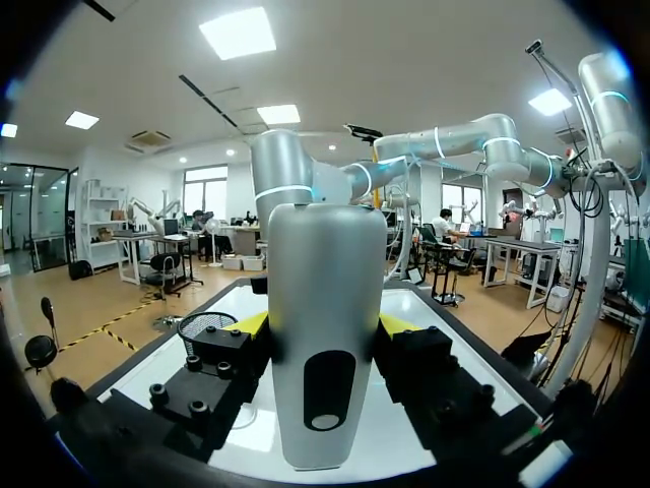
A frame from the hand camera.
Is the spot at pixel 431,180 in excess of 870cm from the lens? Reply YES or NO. NO
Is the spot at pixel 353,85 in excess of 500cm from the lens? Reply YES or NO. NO
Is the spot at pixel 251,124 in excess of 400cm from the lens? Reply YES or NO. NO
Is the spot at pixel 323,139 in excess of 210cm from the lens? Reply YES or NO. YES
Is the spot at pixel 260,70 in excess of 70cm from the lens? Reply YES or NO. YES
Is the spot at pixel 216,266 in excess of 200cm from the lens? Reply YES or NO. YES
